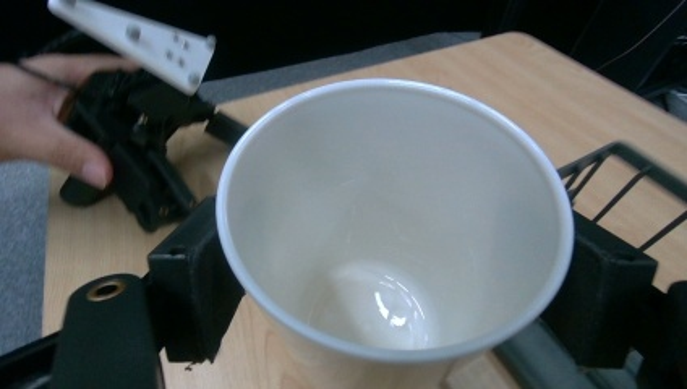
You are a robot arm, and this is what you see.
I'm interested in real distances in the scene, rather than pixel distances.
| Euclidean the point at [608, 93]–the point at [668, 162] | 11.7cm |
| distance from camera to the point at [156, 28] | 20.5cm |
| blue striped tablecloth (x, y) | blue striped tablecloth not found |
